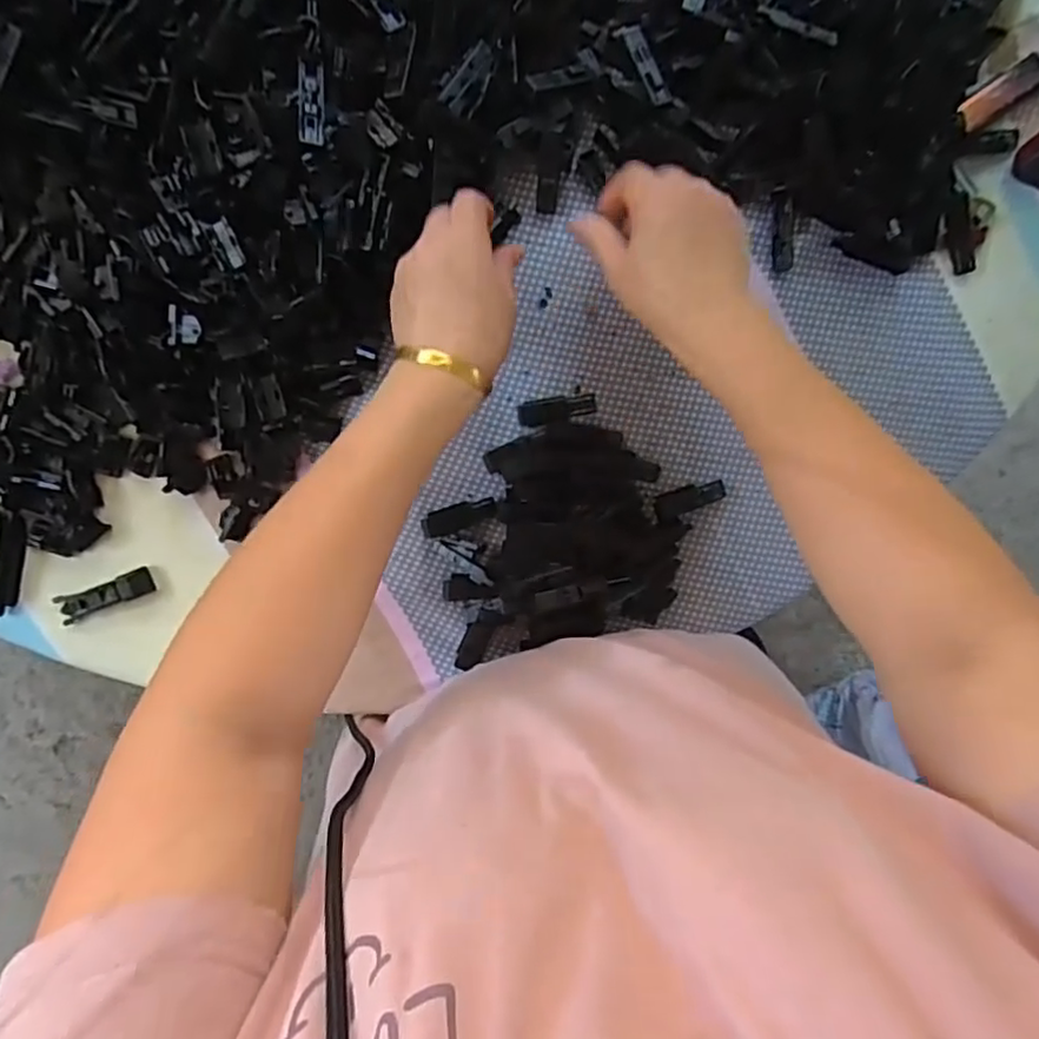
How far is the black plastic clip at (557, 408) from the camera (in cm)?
46.8
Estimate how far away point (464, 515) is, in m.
0.47
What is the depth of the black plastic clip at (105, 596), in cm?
47.5
